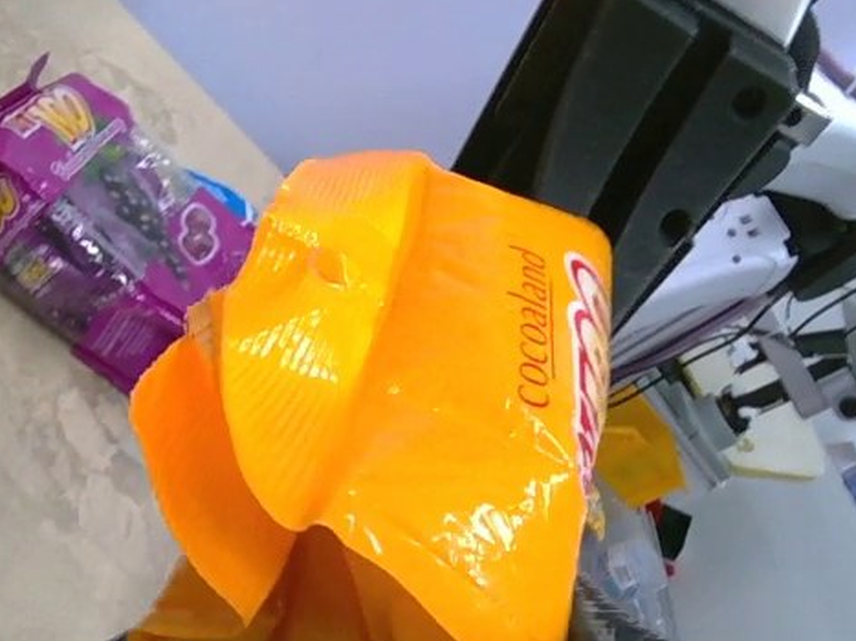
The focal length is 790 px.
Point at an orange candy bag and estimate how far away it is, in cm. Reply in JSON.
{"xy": [369, 409], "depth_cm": 10.3}
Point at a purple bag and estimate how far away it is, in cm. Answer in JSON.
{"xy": [77, 222], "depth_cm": 35.8}
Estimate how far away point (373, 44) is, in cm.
66.3
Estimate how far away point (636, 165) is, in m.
0.197
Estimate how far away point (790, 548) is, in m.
3.061
